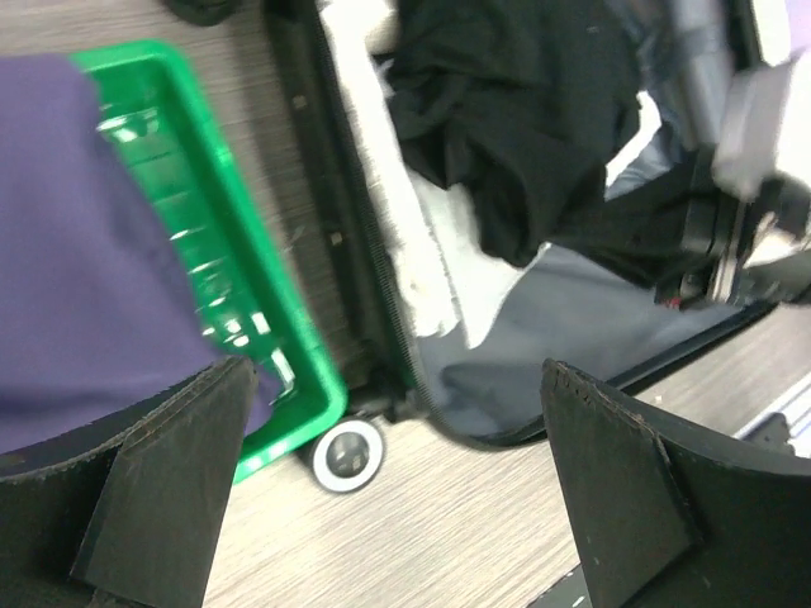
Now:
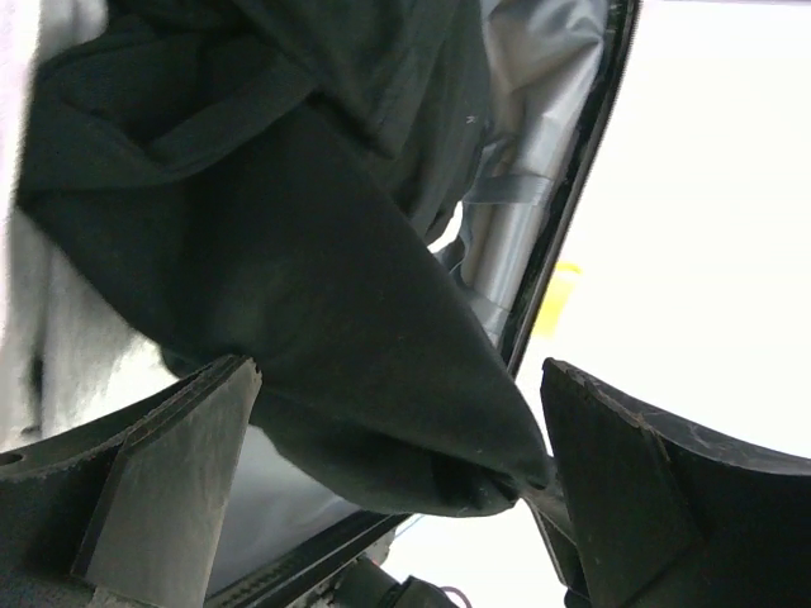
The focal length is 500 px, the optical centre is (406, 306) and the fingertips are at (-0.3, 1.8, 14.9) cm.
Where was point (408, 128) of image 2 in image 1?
[536, 63]
